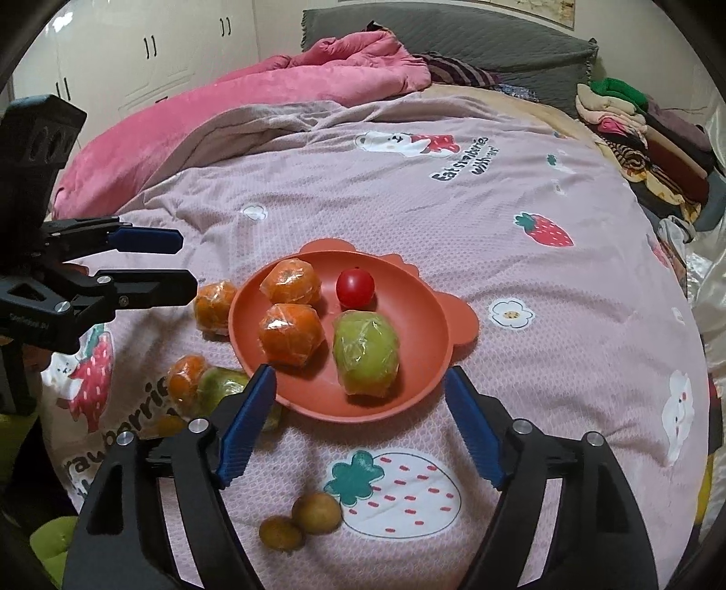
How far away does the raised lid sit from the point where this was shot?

Not in this picture

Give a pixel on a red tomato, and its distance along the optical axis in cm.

(x=355, y=287), 20.1cm

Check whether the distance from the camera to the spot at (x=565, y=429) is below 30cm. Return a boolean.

True

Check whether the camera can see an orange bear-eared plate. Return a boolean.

True

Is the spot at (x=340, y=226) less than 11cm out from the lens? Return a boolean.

False

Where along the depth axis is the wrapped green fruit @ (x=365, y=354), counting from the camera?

13.9cm

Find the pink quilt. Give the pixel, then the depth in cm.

(x=291, y=77), 46.2cm

